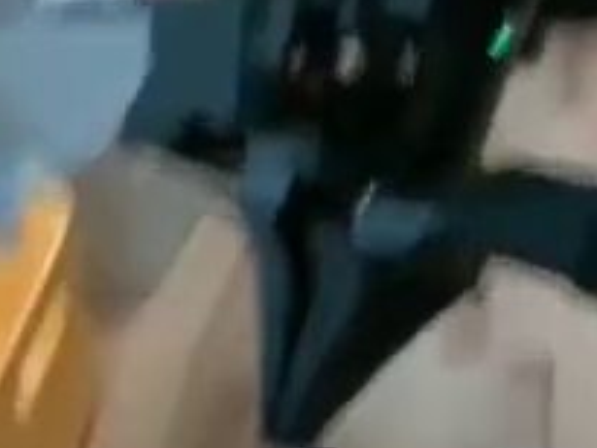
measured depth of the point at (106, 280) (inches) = 16.5
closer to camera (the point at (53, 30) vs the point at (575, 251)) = point at (575, 251)
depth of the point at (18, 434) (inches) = 11.6
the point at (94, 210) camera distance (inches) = 15.6
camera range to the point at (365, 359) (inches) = 10.9
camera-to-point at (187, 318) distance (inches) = 16.3
